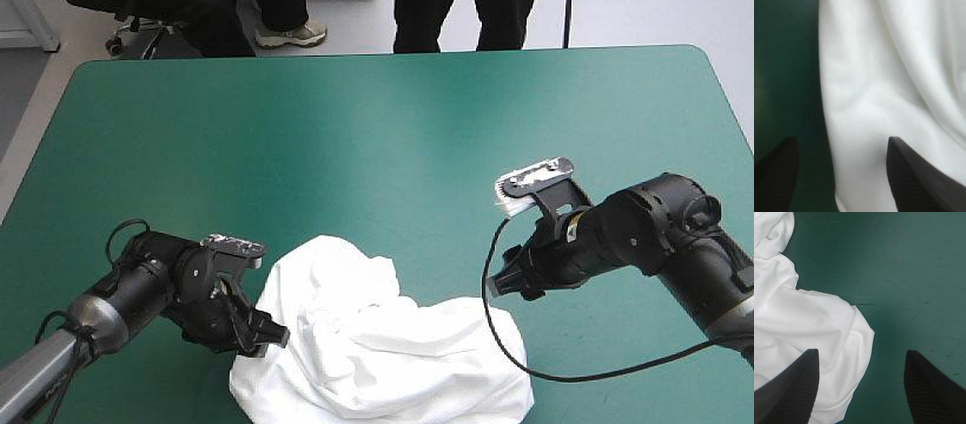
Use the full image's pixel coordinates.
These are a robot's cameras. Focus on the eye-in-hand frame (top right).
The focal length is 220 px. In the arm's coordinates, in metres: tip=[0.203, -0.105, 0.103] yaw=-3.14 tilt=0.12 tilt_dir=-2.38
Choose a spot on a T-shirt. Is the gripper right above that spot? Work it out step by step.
T-shirt: at (901, 88)
Going straight down, the gripper lands at: (842, 136)
Error right in the picture ≈ 0.040 m
Error up in the picture ≈ 0.027 m
Picture right, in the arm's axes = (cos(yaw), sin(yaw)) = (cos(-3.14), sin(-3.14)) = (-1.000, -0.002)
Picture up, in the arm's axes = (-sin(yaw), cos(yaw)) = (0.002, -1.000)
Move = error right × picture right + error up × picture up = 0.040 × (-1.000, -0.002) + 0.027 × (0.002, -1.000) = (-0.040, -0.027) m
Target = tip + move = (0.203, -0.105) + (-0.040, -0.027) = (0.163, -0.132) m
Distance to move = √((-0.040)² + (-0.027)²) = 0.048 m
Lined up (within 0.02 m)? 0.048 ≥ 0.02, so no
